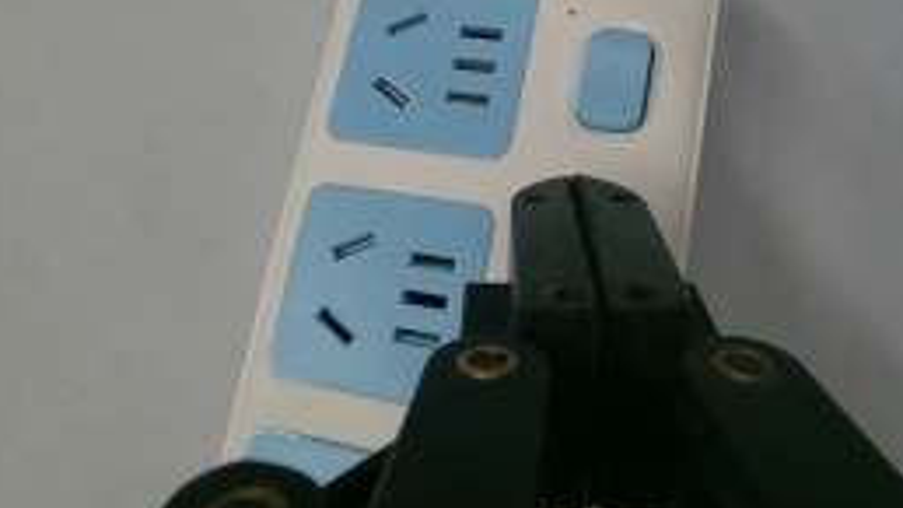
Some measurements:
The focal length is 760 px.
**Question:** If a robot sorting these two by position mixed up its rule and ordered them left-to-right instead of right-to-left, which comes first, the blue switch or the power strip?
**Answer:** The power strip

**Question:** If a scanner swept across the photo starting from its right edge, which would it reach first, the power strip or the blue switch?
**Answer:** The blue switch

